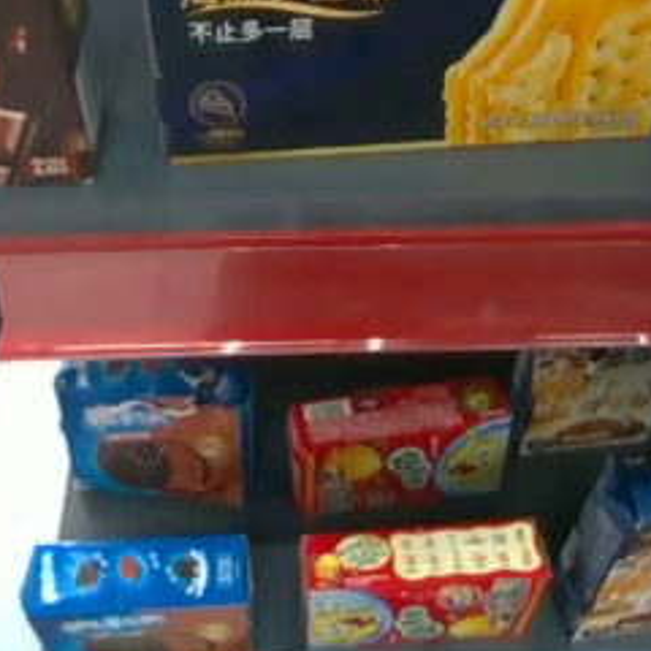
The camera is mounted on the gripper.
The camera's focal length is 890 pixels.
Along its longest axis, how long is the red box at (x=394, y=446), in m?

approximately 0.150m

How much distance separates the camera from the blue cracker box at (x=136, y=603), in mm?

approximately 514mm

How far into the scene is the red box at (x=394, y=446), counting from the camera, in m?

approximately 0.595m

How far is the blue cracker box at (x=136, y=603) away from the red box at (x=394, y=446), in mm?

approximately 198mm

